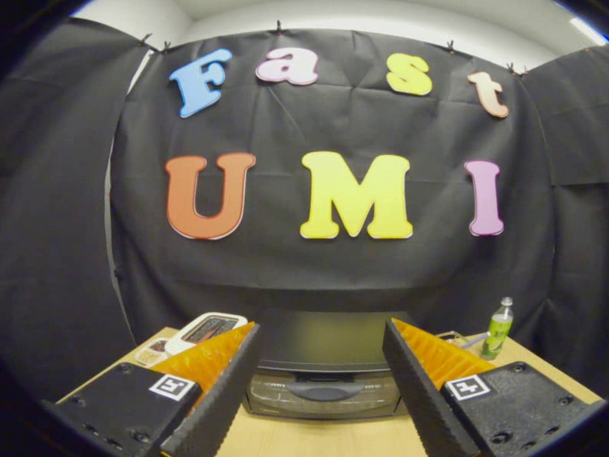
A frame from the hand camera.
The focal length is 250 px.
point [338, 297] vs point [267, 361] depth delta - 39.0 centimeters
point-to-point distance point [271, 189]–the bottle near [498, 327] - 77.1 centimeters
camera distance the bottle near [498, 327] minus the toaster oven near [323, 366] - 11.6 centimeters
